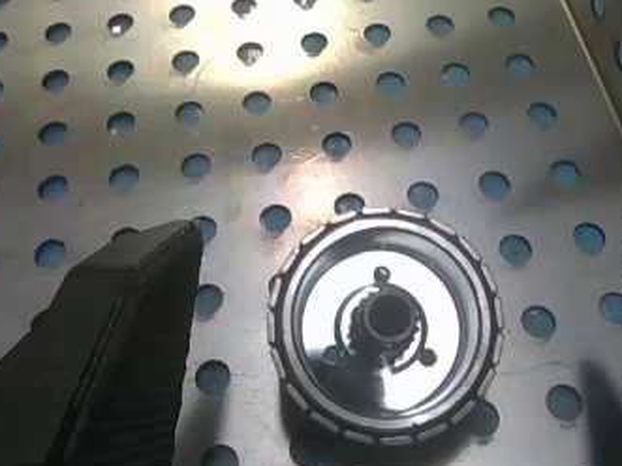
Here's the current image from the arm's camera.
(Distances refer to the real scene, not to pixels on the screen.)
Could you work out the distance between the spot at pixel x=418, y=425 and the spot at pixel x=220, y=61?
92 mm

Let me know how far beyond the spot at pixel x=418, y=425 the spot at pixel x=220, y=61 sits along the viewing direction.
53 mm

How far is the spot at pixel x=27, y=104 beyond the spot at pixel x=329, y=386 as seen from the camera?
51 mm

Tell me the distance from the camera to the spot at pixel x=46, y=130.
162 mm

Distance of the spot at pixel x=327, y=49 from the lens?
163 mm

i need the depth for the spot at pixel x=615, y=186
141 mm

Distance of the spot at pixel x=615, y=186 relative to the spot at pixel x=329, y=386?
70 mm

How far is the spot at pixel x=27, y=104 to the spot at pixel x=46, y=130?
9 mm

